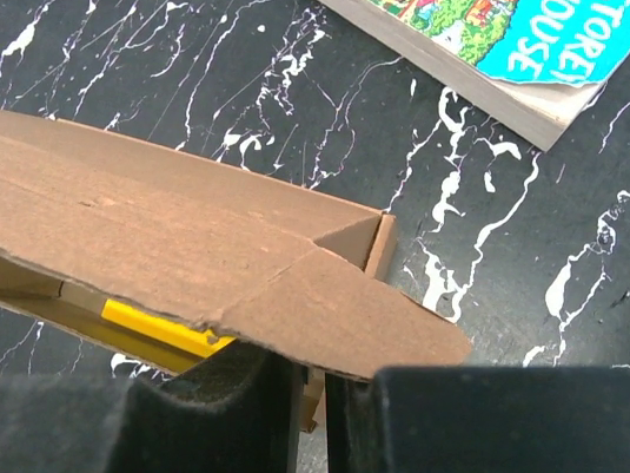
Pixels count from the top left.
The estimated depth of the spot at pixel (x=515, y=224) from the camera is 0.23 metres.
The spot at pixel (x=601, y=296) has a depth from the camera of 0.21 metres.
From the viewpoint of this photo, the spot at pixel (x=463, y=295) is 0.23 metres away.
